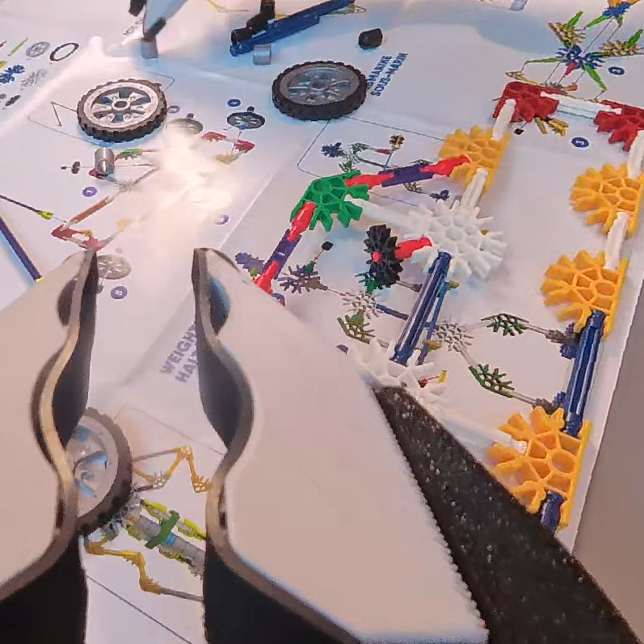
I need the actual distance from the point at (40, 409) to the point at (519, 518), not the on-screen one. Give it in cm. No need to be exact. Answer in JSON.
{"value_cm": 6}
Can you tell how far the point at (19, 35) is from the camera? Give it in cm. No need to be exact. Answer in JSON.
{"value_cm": 36}
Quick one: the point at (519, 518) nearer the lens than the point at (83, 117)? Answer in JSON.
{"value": true}
